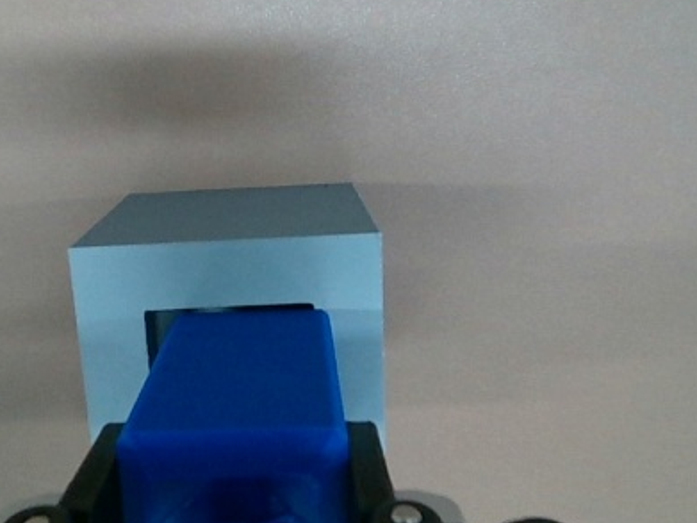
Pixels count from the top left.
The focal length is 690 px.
the blue block @ (236, 445) depth (from camera): 13.1 cm
the point at (344, 352) depth value: 20.7 cm
depth at the point at (368, 31): 26.0 cm
the point at (359, 40) camera distance: 26.1 cm
nearer of the point at (498, 518) and the point at (27, 134): the point at (27, 134)
the point at (409, 74) observed depth: 26.6 cm
measured depth of the point at (389, 347): 29.6 cm
